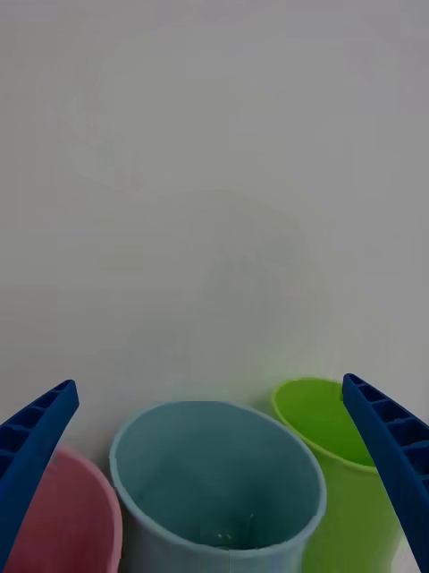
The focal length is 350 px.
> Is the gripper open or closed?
open
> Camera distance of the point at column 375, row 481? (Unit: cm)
29.7 cm
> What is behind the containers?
a plain, pale wall or surface
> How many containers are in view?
three
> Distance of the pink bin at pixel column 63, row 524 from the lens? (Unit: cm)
25.2 cm
